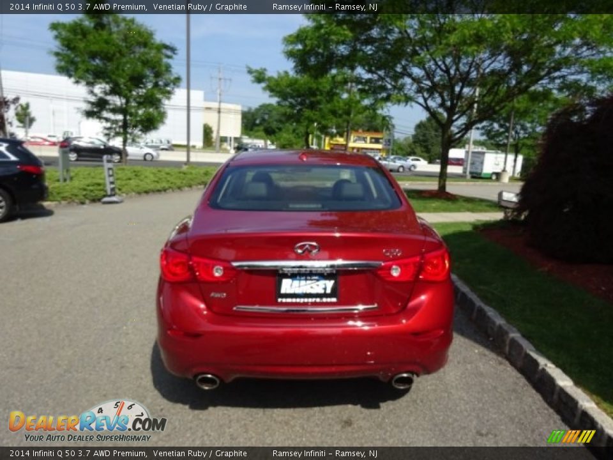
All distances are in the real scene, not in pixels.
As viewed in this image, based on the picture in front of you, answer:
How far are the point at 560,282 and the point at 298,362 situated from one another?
4.18 metres

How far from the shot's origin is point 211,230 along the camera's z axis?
291 centimetres

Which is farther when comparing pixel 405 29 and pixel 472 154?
pixel 472 154

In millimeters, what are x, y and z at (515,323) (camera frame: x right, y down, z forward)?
(1858, 831, 4387)

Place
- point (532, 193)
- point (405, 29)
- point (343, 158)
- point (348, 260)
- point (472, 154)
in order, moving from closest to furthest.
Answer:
point (348, 260)
point (343, 158)
point (532, 193)
point (405, 29)
point (472, 154)

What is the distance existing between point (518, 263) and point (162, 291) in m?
5.10

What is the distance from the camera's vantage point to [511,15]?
12.4 metres

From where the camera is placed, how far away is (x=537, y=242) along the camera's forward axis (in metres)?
6.93

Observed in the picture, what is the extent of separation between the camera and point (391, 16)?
13547 millimetres

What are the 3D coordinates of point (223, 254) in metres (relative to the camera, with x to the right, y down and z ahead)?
(-0.47, 0.14, 2.77)

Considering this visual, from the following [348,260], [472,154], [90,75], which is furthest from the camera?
[472,154]

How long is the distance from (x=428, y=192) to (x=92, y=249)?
479 inches

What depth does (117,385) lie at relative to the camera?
11.3ft

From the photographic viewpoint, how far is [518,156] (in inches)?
1938

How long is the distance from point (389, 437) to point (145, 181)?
14.7 m

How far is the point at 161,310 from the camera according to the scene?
2916 mm

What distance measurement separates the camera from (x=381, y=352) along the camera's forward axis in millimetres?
2805

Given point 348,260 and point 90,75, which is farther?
point 90,75

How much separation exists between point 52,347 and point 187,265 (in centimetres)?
198

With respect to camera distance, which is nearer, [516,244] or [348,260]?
[348,260]

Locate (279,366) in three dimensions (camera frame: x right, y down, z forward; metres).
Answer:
(-0.15, 0.77, 2.79)

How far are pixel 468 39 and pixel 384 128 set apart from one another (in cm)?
546

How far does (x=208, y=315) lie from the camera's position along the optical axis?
110 inches
